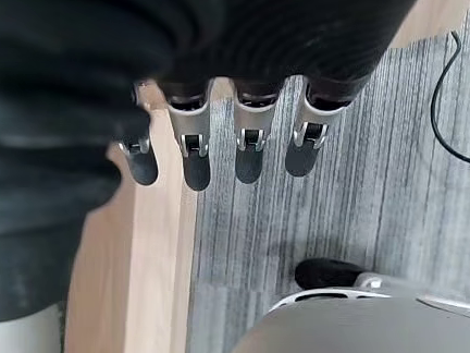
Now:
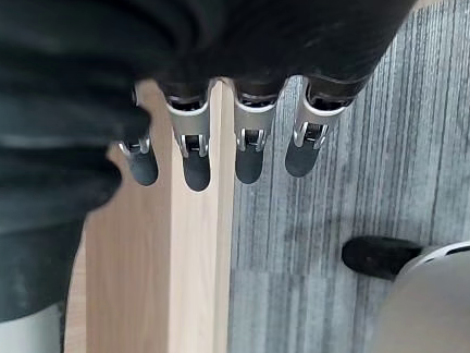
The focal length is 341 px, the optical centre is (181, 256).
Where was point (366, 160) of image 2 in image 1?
[318, 188]
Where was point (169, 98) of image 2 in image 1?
on the gripper
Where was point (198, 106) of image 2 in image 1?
on the gripper
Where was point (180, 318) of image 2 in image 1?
[138, 329]
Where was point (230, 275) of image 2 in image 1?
[190, 288]
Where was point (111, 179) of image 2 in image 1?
on the gripper
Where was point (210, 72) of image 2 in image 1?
on the gripper
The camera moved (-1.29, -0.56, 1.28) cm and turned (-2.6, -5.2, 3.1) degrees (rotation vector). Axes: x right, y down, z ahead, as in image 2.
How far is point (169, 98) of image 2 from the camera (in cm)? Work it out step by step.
Match in image 1: it moves with the camera, so can't triangulate
Estimated depth ≈ 11.3 cm
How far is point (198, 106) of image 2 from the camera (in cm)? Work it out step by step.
Match in image 1: it moves with the camera, so can't triangulate
Estimated depth ≈ 11.9 cm
